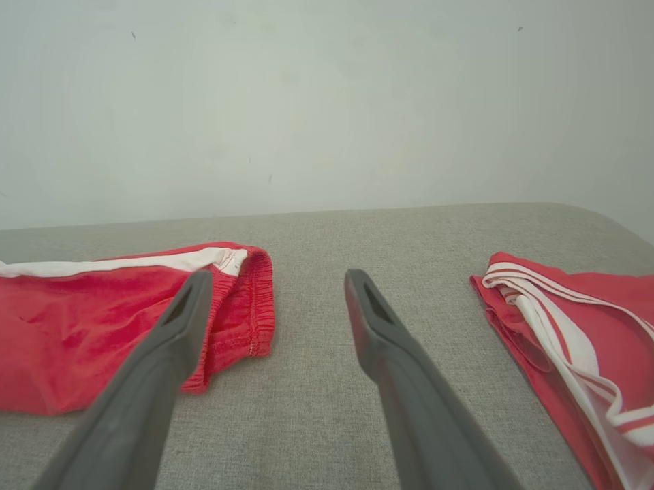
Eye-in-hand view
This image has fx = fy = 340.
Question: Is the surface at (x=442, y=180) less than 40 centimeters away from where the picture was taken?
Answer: no

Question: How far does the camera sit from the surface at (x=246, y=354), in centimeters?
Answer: Maybe 21.0 centimeters.

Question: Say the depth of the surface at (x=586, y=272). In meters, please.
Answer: It's roughly 0.315 meters from the lens.

